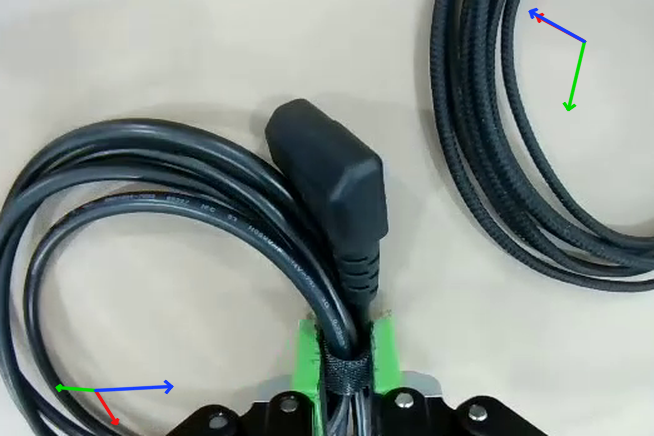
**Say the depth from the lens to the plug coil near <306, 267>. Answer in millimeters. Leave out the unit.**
127

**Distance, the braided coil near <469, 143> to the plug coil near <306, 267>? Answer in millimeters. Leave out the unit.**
60

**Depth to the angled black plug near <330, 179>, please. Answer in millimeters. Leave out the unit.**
102

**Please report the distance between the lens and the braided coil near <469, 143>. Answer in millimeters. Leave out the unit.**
131

